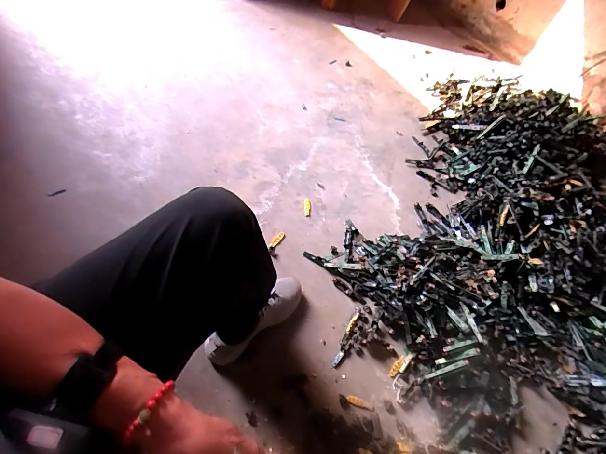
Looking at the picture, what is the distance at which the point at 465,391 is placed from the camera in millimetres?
734

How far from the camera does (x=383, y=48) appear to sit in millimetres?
1279

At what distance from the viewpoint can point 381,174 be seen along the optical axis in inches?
41.47

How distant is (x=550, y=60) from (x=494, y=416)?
120.3cm

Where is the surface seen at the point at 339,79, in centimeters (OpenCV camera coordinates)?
(13.8, -55.9, 125.1)

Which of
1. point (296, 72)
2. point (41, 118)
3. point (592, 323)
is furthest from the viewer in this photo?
point (296, 72)

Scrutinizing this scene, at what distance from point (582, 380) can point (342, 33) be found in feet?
4.324

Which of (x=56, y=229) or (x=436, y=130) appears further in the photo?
(x=436, y=130)

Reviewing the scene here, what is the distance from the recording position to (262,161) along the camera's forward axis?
104.0 cm

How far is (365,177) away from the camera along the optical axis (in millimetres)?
1035

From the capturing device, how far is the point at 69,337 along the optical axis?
312mm

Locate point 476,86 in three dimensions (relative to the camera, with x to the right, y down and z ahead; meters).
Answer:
(0.593, -0.482, 1.127)

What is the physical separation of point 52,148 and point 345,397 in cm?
111.7

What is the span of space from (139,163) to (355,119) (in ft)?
2.376

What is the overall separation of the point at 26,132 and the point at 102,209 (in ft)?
1.368

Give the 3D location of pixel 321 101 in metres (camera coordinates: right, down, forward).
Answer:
(0.066, -0.449, 1.179)

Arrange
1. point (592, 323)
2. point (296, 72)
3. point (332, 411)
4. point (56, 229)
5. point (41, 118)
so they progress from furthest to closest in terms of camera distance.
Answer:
1. point (296, 72)
2. point (41, 118)
3. point (56, 229)
4. point (592, 323)
5. point (332, 411)

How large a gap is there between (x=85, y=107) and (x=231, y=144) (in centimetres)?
49.3

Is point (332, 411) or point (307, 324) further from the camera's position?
point (307, 324)

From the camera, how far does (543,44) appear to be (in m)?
1.158

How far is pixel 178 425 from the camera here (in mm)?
311

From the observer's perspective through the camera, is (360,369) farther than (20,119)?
No

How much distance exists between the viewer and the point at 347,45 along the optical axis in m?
1.289
